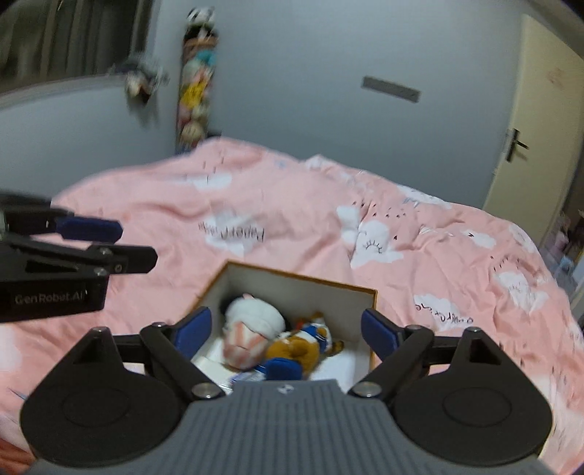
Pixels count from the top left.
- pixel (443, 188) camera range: 1.83 metres
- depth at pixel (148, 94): 1.53 metres
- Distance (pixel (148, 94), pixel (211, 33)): 0.78 metres
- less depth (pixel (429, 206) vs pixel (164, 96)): pixel (429, 206)
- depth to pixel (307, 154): 2.06 metres
